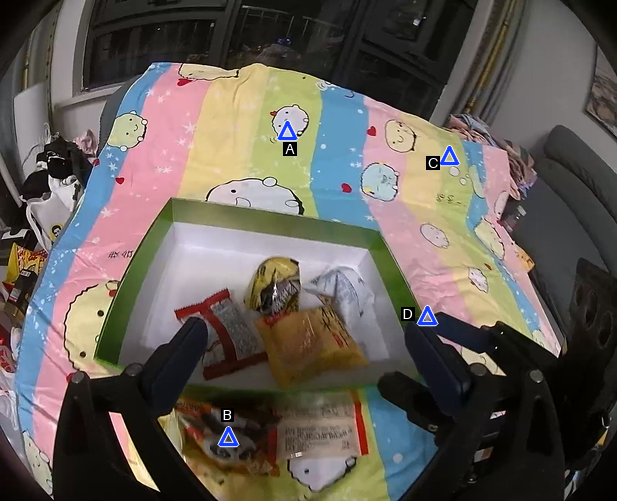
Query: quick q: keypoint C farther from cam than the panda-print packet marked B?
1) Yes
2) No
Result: 1
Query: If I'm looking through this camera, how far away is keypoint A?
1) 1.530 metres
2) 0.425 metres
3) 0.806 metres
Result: 2
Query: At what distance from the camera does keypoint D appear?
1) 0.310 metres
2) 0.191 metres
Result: 1
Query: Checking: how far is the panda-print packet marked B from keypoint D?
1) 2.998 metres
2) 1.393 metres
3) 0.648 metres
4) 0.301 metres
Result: 4
